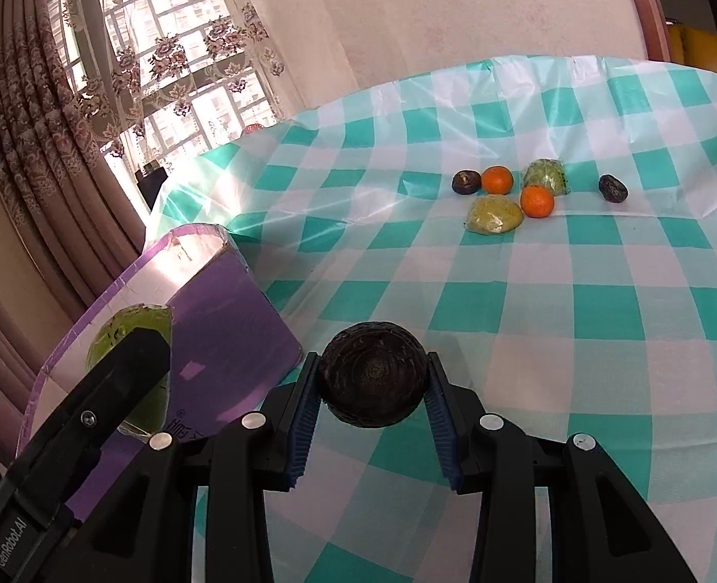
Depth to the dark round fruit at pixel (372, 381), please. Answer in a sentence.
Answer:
Measured from the camera, the dark round fruit at pixel (372, 381) is 0.104 meters away.
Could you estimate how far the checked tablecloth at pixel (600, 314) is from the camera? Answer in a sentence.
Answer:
Seen from the camera, the checked tablecloth at pixel (600, 314) lies at a depth of 0.182 meters.
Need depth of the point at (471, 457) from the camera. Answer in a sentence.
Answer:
The point at (471, 457) has a depth from the camera of 0.067 meters.
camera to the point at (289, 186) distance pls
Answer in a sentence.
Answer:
The point at (289, 186) is at a depth of 0.461 meters.
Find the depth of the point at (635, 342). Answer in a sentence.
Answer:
The camera sees the point at (635, 342) at a depth of 0.151 meters.
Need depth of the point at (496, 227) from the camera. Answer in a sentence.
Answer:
The point at (496, 227) appears at a camera distance of 0.296 meters.
